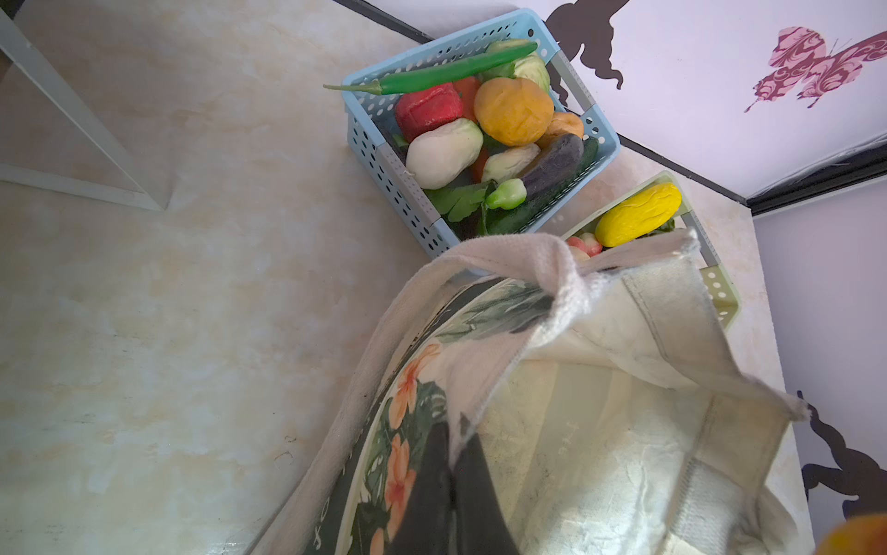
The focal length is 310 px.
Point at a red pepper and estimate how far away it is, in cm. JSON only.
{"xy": [426, 108], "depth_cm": 33.2}
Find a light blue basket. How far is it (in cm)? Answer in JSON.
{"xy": [525, 18], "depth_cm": 39.8}
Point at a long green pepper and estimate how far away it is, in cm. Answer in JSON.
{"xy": [408, 82], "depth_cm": 29.4}
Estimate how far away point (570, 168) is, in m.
0.332
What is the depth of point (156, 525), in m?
0.224
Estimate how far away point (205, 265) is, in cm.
27.1
